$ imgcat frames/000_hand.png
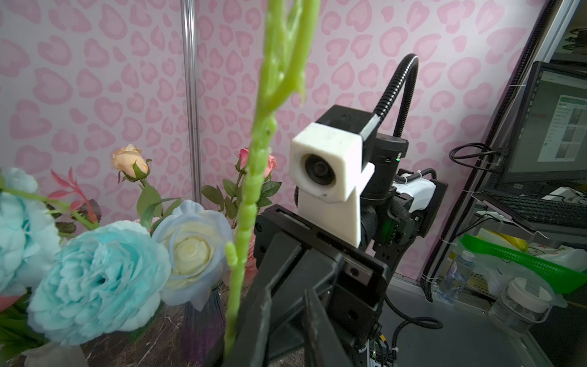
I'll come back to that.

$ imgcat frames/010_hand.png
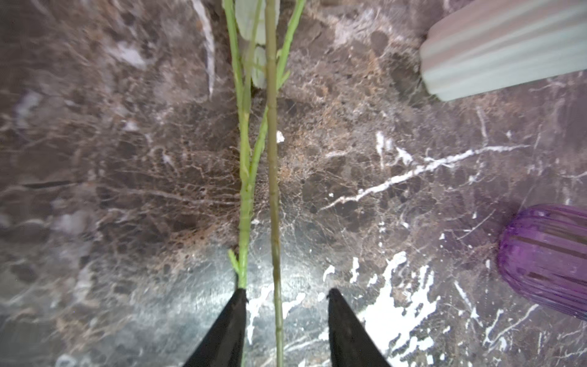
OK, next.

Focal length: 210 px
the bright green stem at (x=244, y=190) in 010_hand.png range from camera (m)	0.122
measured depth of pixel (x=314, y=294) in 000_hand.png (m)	0.094
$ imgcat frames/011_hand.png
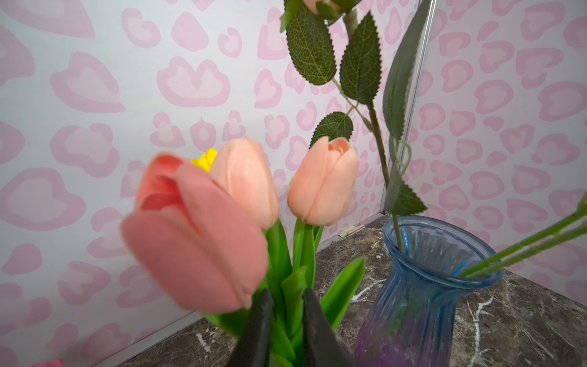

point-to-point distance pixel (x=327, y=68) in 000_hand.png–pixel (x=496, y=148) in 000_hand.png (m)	0.516
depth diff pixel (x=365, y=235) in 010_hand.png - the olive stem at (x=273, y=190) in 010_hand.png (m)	0.036
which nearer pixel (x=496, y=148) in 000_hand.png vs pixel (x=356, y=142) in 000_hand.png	pixel (x=356, y=142) in 000_hand.png
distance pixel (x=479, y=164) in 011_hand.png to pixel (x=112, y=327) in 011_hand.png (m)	0.851
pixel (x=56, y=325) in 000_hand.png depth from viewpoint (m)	0.124
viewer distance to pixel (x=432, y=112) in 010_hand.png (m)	0.177
